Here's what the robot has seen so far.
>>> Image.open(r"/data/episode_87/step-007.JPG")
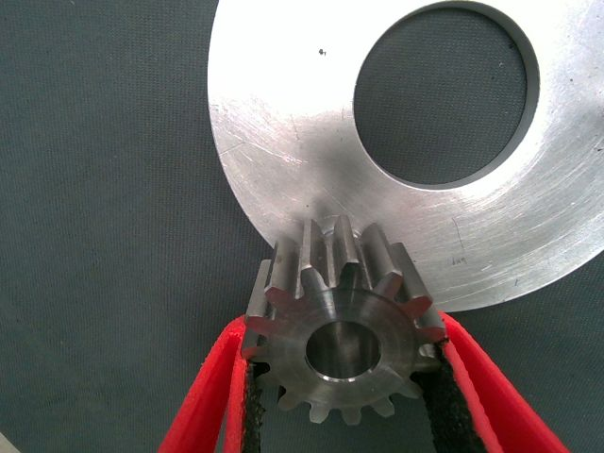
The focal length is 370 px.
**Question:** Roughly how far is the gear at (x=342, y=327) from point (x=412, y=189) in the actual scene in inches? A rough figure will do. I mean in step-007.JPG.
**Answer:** 2

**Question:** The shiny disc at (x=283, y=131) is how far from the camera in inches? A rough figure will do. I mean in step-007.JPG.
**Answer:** 4

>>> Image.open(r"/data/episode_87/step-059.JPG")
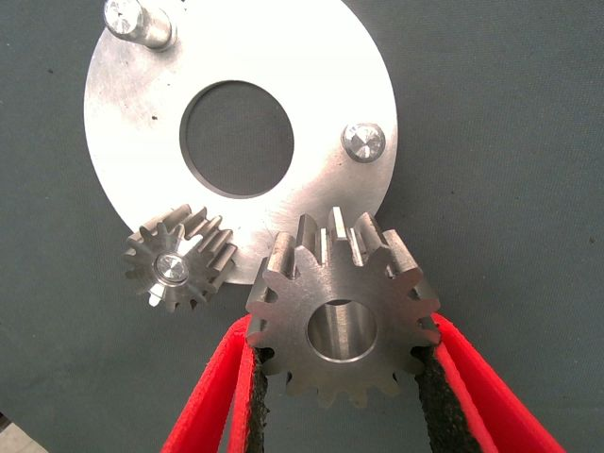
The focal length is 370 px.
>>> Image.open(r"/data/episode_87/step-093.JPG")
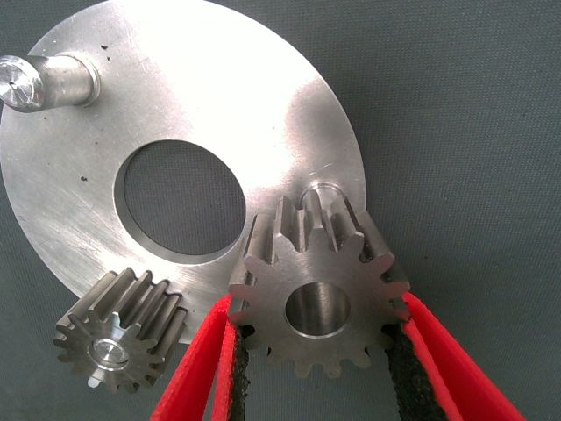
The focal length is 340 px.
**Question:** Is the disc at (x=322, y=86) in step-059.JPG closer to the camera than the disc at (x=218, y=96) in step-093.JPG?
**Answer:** No.

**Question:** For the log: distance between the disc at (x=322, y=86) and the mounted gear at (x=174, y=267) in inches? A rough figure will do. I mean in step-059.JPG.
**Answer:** 4

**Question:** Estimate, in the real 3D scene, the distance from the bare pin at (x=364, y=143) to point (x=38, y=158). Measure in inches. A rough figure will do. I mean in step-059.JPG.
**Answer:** 6

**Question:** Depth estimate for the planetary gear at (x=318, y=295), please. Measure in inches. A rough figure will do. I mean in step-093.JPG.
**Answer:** 3

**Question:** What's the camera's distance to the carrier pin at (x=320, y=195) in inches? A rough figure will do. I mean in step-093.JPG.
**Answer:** 4

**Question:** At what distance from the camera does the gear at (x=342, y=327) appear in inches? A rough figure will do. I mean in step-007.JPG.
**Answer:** 3

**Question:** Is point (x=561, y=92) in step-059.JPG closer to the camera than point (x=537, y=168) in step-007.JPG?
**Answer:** No.

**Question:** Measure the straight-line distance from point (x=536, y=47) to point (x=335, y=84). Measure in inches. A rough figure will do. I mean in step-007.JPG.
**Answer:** 2

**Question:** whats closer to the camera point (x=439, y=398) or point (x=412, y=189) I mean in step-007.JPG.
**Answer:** point (x=439, y=398)

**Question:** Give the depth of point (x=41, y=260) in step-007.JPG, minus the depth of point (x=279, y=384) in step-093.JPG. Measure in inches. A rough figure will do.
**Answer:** -1

